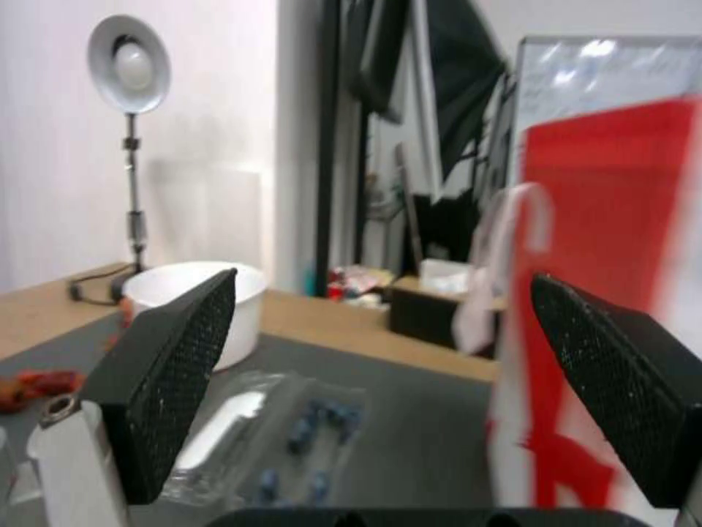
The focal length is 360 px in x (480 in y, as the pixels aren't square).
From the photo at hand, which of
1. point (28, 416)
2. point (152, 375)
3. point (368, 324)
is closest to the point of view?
point (152, 375)

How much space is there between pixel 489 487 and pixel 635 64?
2679mm

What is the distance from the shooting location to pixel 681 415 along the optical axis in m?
0.069

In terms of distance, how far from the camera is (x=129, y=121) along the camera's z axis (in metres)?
0.791

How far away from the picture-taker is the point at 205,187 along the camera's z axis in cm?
93.7

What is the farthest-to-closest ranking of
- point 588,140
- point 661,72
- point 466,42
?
point 661,72, point 466,42, point 588,140

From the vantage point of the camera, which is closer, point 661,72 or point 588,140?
point 588,140

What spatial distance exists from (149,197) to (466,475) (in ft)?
3.171

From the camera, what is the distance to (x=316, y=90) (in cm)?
106.0

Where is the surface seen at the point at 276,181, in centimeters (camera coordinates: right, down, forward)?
(-19.2, -16.2, 89.3)

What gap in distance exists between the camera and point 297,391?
1.729 ft

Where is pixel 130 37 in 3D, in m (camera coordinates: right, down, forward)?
(-0.384, -0.298, 0.607)

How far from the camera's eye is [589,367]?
9.4 centimetres

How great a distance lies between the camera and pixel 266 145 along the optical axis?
87.5 centimetres

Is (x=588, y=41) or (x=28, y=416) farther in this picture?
(x=588, y=41)

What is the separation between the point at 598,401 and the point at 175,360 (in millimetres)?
106

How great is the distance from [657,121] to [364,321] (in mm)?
675

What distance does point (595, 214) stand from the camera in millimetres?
164

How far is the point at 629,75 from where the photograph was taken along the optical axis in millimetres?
2206

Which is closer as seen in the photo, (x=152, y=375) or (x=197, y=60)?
(x=152, y=375)

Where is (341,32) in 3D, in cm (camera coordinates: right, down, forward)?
(-2.7, -47.5, 95.4)

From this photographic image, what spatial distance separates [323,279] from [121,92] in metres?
0.606

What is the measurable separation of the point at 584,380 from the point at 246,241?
861 mm
